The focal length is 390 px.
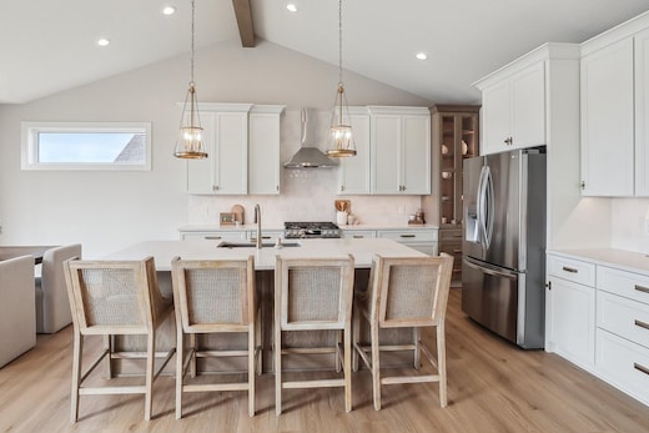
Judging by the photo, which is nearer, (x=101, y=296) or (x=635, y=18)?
(x=101, y=296)

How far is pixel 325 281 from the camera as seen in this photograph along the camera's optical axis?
2322 mm

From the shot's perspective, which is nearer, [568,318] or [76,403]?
[76,403]

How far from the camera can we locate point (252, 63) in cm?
535

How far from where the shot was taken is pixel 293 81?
213 inches

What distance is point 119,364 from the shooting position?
277 centimetres

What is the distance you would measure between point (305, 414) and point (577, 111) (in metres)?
3.11

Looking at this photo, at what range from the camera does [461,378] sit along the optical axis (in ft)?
9.54

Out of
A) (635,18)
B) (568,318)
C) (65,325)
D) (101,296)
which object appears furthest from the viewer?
(65,325)

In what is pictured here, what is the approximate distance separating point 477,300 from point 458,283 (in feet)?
5.22

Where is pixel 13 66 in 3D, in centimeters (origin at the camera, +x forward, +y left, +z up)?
(403, 346, 166)

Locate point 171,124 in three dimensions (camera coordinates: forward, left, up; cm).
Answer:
(524, 213, 129)

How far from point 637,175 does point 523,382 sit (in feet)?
5.40

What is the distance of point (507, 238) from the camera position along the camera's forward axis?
3.51 m

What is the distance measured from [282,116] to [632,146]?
3782 mm

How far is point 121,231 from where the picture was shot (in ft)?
17.2

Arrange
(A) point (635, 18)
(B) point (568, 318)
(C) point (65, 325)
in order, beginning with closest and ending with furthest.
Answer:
(A) point (635, 18) → (B) point (568, 318) → (C) point (65, 325)

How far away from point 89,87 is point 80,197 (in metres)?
1.52

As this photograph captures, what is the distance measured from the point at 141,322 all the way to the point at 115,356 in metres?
0.58

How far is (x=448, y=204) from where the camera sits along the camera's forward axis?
17.8ft

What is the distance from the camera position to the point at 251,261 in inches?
86.9

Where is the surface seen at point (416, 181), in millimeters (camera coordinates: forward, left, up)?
(5366, -1227, 483)

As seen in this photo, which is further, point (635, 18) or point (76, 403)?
point (635, 18)
